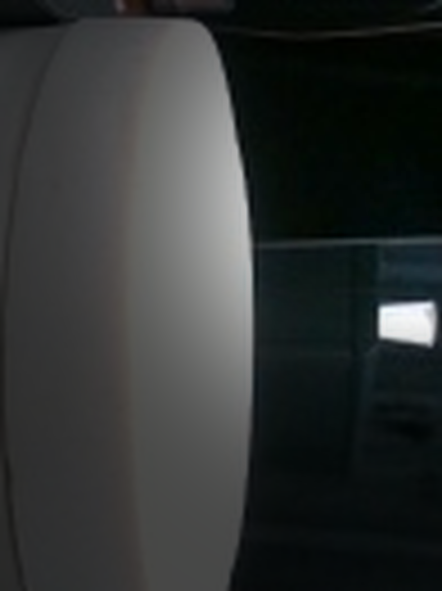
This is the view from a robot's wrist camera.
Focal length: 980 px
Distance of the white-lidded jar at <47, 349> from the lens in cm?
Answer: 6.3
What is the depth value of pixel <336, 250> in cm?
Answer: 174.8
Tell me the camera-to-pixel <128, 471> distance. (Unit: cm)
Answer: 6.5
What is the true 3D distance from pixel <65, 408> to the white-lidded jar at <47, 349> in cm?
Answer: 0.4
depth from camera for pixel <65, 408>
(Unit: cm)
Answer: 6.4
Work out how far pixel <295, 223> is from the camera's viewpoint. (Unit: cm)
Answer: 130.9
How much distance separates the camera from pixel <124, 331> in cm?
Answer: 6.3
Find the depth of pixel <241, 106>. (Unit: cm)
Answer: 139.9
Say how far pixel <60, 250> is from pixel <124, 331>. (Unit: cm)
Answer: 0.7
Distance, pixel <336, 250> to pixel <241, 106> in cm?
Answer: 43.2
